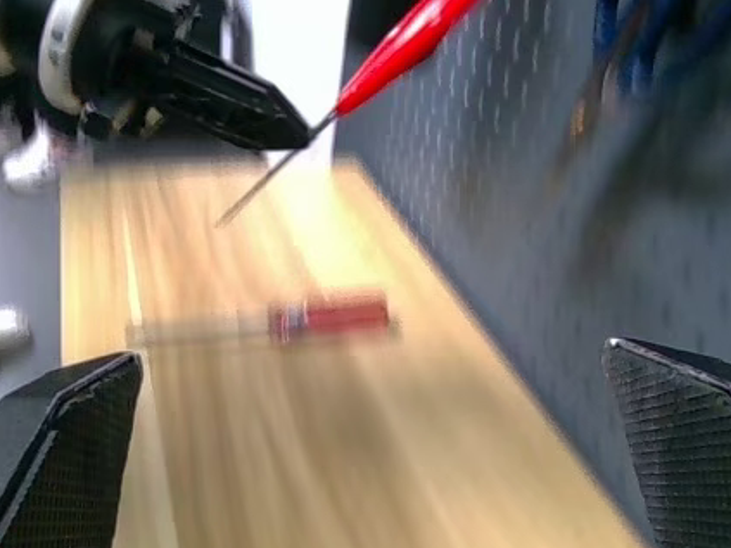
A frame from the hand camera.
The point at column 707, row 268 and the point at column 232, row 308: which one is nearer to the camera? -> point at column 707, row 268
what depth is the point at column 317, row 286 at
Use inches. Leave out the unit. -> 20.7
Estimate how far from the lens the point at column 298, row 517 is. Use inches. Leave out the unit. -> 13.5
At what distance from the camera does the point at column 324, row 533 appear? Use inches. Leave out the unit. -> 13.2
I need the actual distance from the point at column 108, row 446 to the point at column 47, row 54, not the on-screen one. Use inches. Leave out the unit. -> 10.5
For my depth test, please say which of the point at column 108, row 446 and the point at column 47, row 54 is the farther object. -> point at column 47, row 54
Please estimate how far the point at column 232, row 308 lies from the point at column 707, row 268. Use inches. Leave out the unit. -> 11.8
